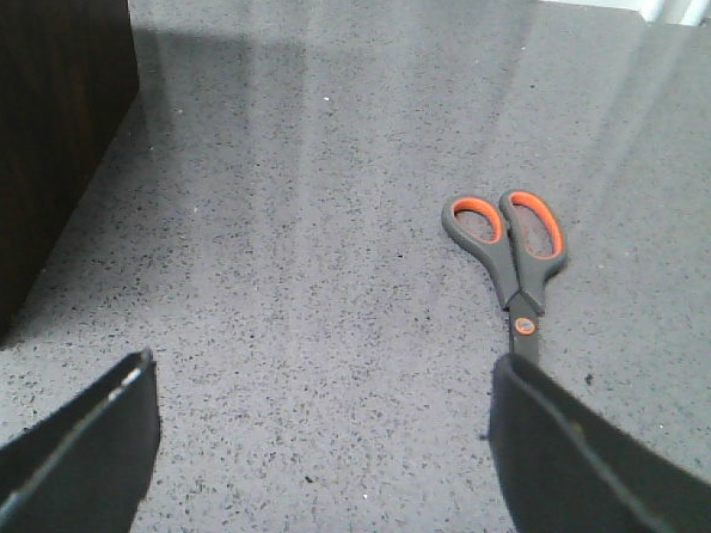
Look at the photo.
Swiping the handle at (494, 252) toward the gripper: right or left, from the camera's view? Answer: left
A hand reaching in from which edge of the photo is less likely to knock the handle, left or right? Answer: left
To get the scissors out of the picture by the shortest sideways route, do I slide it left or right? Answer: right
